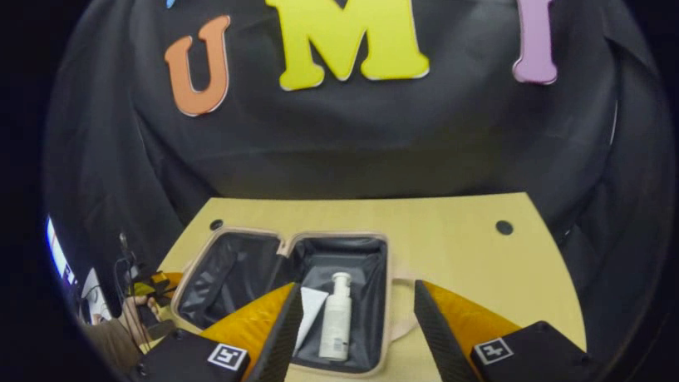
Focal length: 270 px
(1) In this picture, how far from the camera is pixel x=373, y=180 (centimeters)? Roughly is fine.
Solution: About 75 centimeters.
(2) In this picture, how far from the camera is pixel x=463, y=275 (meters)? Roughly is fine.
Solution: Its depth is about 0.50 meters.
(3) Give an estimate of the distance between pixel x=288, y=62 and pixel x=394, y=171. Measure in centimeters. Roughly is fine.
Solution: That's roughly 42 centimeters.
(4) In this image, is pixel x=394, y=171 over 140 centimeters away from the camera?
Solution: No.
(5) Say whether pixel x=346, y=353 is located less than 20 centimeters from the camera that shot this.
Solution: No.
